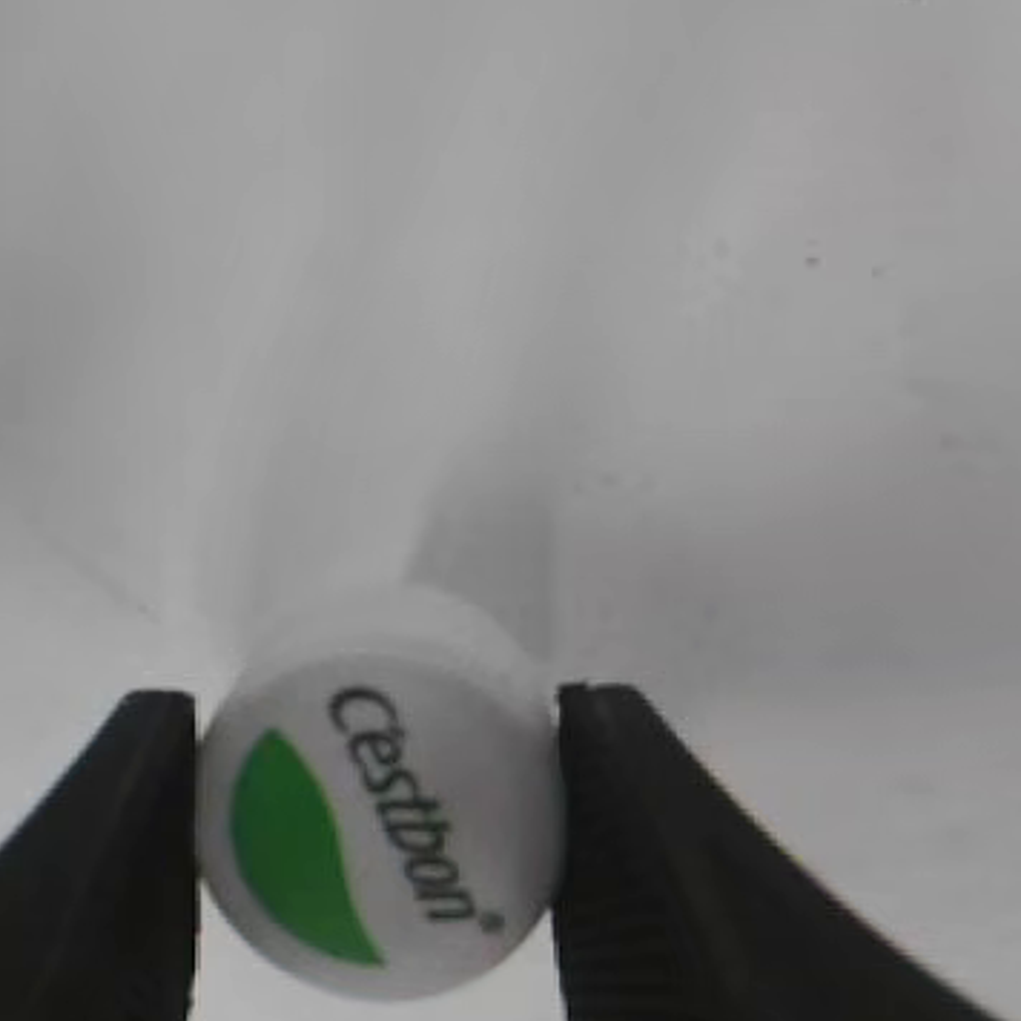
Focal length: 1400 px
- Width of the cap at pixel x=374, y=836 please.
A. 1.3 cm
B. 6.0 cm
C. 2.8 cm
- C
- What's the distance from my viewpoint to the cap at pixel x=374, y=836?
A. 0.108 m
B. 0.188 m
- A
